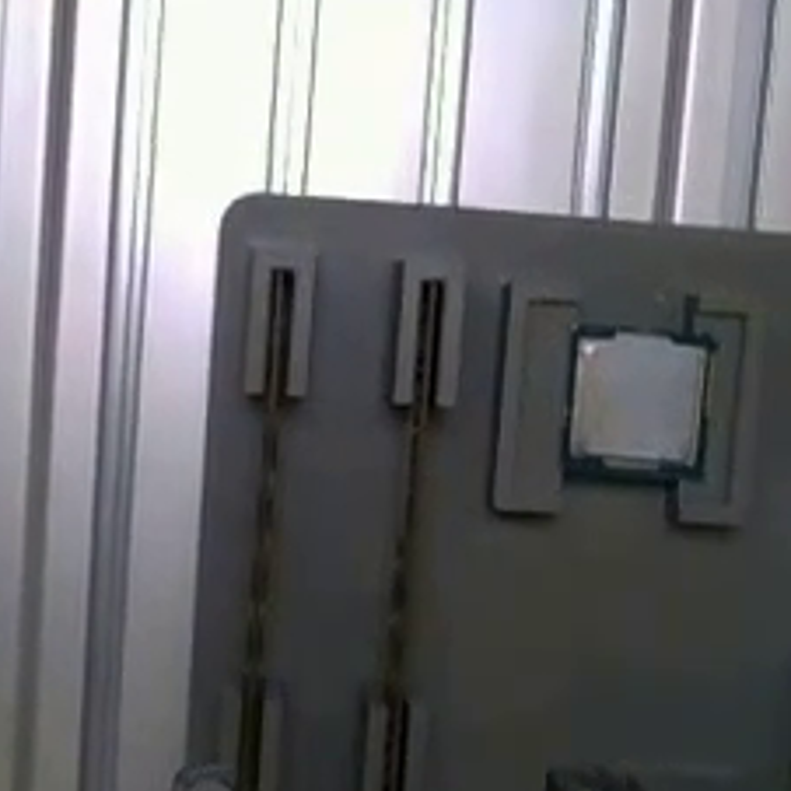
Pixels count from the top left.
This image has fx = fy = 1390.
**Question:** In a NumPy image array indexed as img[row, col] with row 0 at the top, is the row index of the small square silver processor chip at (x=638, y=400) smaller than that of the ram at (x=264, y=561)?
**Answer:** Yes.

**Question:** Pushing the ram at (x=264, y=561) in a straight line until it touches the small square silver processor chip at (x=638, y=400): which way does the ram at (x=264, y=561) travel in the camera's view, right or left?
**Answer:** Right.

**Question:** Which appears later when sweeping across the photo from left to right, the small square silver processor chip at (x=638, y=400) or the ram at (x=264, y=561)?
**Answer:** The small square silver processor chip.

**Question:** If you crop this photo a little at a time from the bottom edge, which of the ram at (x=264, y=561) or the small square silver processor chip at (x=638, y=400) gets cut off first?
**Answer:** The ram.

